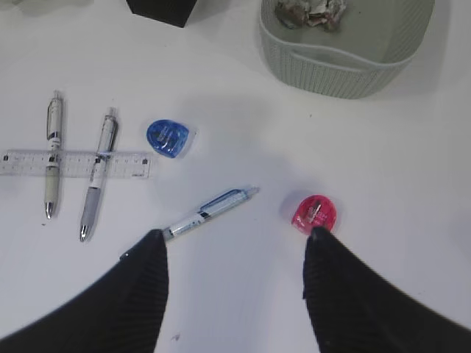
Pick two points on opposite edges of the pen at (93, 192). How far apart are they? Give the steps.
Real size ≈ 14.9 cm
Edges: (81, 241), (114, 109)
Size in the image = √((114 - 81)² + (241 - 109)²) = 136 px
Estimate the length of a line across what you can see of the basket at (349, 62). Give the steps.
Real size ≈ 13.7 cm
Edges: (263, 49), (416, 49)
Size in the image = 416 - 263 = 153 px
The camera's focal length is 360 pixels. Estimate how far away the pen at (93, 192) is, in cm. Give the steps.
Depth = focal length · real size / size in the image = 360 · 14.9 / 136 = 39.4 cm
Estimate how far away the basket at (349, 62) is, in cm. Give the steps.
Depth = focal length · real size / size in the image = 360 · 13.7 / 153 = 32.2 cm
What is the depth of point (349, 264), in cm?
9.2
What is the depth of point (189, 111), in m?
0.407
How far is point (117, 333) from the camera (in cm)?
7.3
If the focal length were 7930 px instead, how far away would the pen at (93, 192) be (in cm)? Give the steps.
Depth = focal length · real size / size in the image = 7930 · 14.9 / 136 = 868.8 cm
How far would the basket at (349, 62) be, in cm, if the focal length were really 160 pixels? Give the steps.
Depth = focal length · real size / size in the image = 160 · 13.7 / 153 = 14.3 cm
